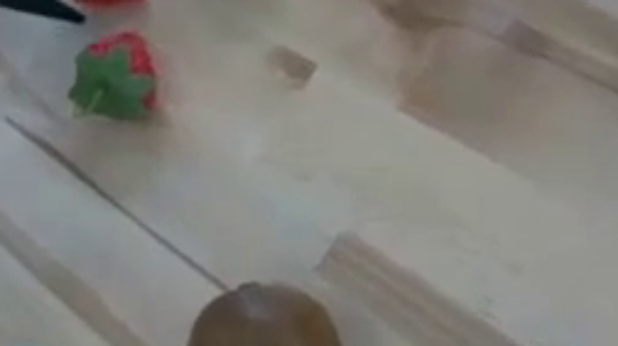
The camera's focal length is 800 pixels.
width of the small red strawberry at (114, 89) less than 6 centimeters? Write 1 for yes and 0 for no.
1
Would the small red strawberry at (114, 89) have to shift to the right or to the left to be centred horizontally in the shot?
right
